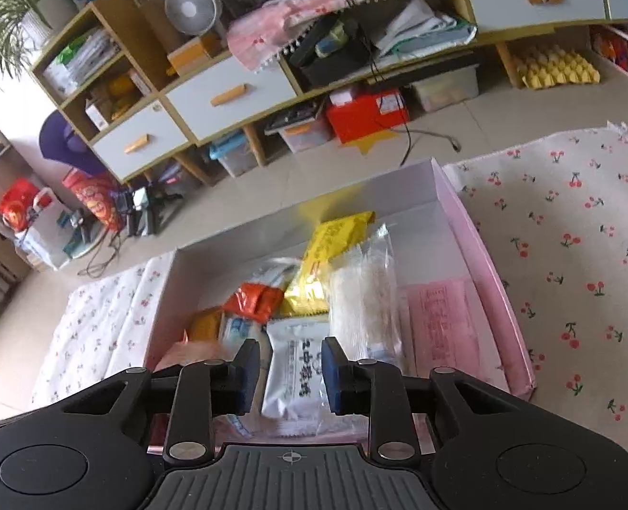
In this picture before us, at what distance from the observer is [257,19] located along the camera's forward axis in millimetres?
827

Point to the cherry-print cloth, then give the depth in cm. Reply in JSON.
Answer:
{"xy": [578, 266], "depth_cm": 19.7}

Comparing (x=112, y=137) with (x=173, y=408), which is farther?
(x=112, y=137)

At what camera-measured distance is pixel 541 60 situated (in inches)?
33.38

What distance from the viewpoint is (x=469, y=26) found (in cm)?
72.1

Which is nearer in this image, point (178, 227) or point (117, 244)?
point (178, 227)

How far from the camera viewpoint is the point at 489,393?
7.4 cm

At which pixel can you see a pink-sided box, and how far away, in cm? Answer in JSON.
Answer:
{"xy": [487, 266], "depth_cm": 18.8}

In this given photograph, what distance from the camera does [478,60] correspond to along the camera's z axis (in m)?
0.834

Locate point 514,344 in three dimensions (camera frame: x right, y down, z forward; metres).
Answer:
(0.104, 0.045, 0.158)

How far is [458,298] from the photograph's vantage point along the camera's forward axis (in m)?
0.199

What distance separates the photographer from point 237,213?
1.061m

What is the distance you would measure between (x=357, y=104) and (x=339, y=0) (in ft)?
1.015

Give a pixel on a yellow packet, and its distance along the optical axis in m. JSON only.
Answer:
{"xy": [330, 256], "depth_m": 0.251}

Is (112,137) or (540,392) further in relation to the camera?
(112,137)

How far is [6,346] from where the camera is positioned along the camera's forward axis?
53.45 inches

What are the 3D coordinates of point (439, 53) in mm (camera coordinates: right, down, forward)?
(334, -526, 783)

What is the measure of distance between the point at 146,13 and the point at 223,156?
1.863 feet

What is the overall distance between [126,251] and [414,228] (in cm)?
124.4

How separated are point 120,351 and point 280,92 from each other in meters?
0.838
